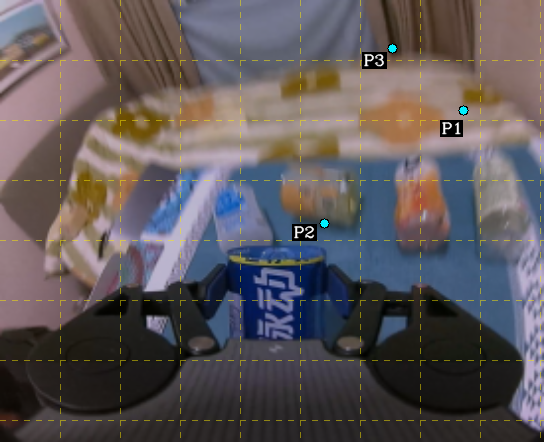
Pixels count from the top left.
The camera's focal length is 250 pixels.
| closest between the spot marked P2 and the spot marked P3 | spot marked P2 |
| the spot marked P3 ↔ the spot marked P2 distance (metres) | 1.369 |
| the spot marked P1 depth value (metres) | 0.628 |
